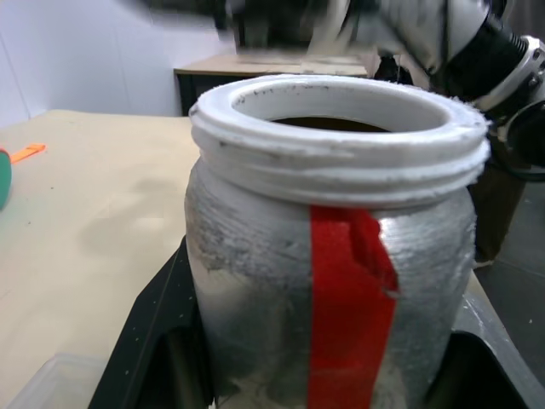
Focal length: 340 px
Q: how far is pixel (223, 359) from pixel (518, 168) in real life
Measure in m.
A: It's about 0.31 m.
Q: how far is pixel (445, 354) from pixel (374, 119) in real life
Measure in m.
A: It's about 0.05 m.
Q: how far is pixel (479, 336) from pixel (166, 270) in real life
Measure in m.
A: It's about 0.06 m.
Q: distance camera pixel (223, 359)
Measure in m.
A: Close to 0.06 m.
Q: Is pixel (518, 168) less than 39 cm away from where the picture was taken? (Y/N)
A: Y
